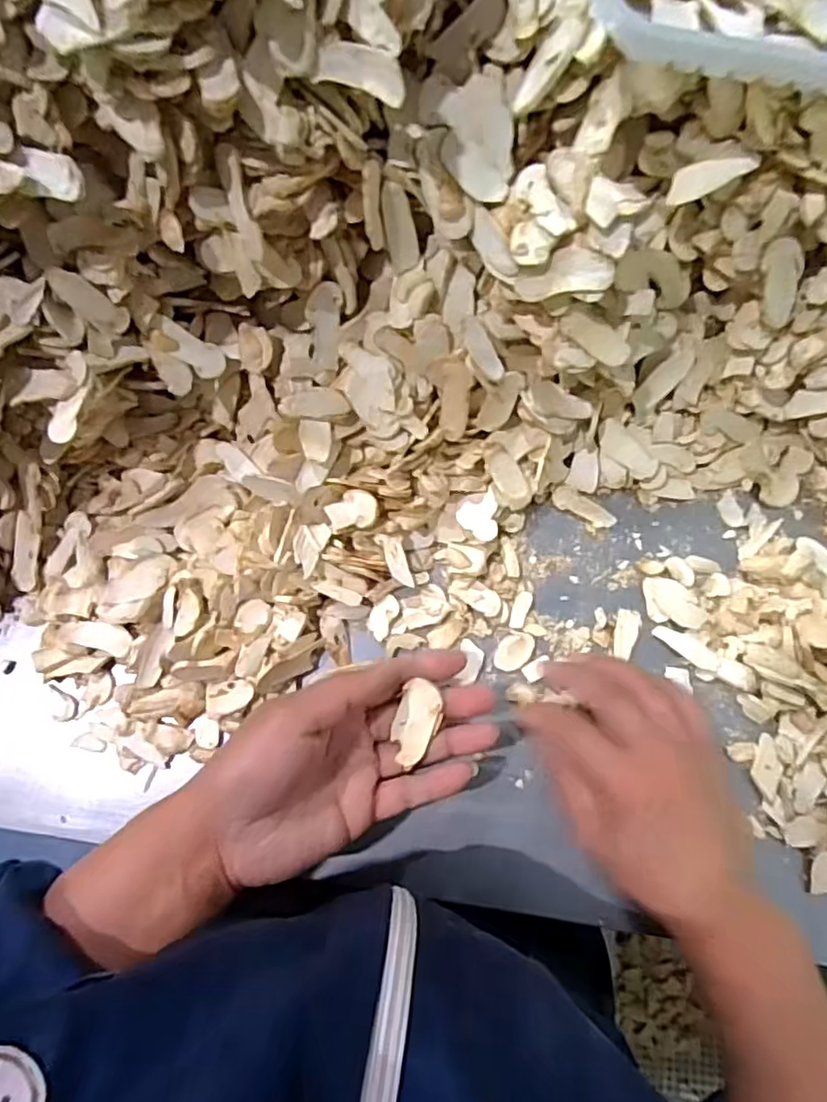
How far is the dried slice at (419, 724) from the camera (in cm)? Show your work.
Edges: (429, 682), (401, 769)
Real span ≈ 5.2 cm
Apparent span = sqrt((429 - 401)^2 + (769 - 682)^2) = 91 px
Focal length ≈ 630 px
Distance = focal length * real span / apparent span = 630 * 5.2 / 91 = 36.0 cm
